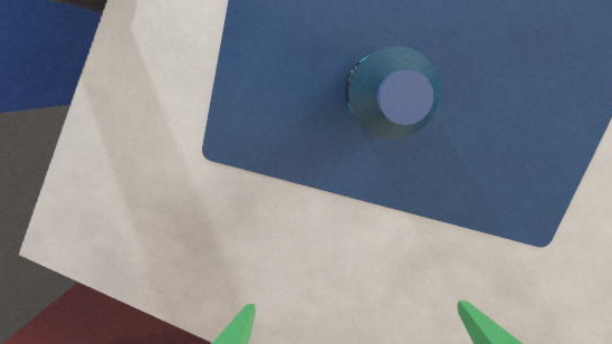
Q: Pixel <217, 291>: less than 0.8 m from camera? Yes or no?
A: yes
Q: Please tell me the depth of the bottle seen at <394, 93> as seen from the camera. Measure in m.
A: 0.205 m
